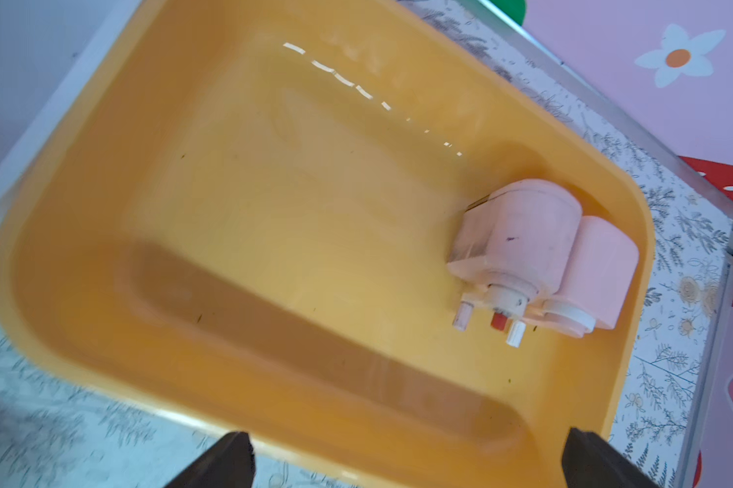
In the pointing direction, the distance still to close between the jaws and the yellow storage box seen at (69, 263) is 91 millimeters.
Along its own axes, the gripper should go toward the yellow storage box by 178 millimeters left and 12 millimeters up.
